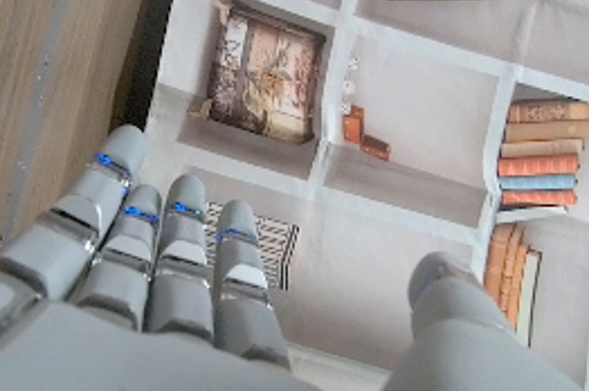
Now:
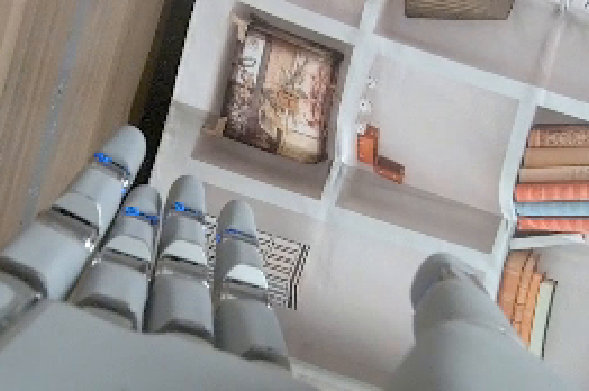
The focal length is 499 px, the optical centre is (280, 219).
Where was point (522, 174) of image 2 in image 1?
[504, 149]
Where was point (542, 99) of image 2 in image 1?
[521, 76]
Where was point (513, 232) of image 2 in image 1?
[498, 206]
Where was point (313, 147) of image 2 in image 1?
[299, 127]
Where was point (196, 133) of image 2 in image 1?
[182, 116]
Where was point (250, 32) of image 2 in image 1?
[233, 16]
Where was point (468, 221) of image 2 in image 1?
[454, 196]
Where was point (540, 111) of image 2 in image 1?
[519, 87]
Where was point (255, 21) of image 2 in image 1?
[237, 5]
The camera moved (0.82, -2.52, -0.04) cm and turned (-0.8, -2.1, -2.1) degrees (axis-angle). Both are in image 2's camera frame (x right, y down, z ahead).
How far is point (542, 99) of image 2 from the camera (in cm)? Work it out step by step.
In image 1: (521, 76)
Lens distortion: small, but non-square pixels can throw off triangulation
Depth: about 58.1 cm
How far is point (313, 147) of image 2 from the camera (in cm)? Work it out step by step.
In image 1: (299, 127)
Lens distortion: small, but non-square pixels can throw off triangulation
Depth: about 53.5 cm
